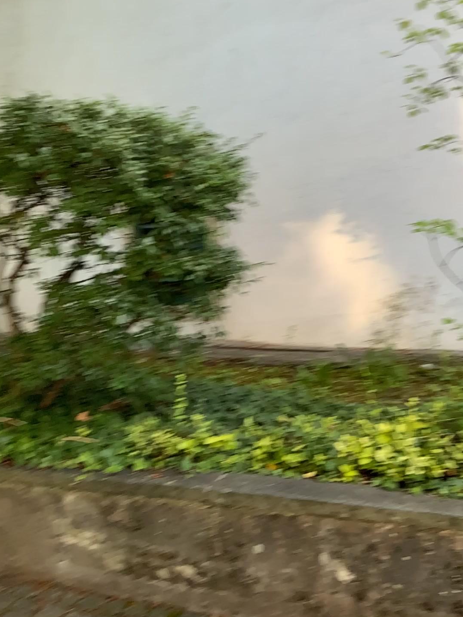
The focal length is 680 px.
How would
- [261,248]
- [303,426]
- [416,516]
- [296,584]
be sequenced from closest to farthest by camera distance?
1. [416,516]
2. [296,584]
3. [303,426]
4. [261,248]

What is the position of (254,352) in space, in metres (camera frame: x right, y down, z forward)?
(0.14, 0.26, 4.22)

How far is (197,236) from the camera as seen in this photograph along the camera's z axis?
9.06 feet

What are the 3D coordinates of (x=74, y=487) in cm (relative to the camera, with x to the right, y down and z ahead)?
(-63, 72, 285)

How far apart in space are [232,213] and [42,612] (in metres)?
1.62

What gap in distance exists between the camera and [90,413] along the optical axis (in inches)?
127

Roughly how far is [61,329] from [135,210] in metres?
0.84

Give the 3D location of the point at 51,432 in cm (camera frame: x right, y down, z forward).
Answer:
(-77, 53, 300)

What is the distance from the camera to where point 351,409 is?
291cm

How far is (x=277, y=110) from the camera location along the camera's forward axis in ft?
11.8

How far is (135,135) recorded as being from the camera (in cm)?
262

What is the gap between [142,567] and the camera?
2.67m

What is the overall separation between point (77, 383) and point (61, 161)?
45.0 inches

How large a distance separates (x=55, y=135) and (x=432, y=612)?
223 centimetres

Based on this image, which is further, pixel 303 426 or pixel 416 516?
pixel 303 426

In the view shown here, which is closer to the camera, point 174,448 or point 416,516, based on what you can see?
point 416,516

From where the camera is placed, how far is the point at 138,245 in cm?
273

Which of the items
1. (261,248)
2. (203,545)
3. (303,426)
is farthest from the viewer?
(261,248)

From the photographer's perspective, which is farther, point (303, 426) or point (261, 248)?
point (261, 248)

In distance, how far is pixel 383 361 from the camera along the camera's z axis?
4.07m

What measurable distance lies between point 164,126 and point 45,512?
1.65 m

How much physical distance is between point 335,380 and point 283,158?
1209 millimetres

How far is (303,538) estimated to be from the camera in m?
2.39
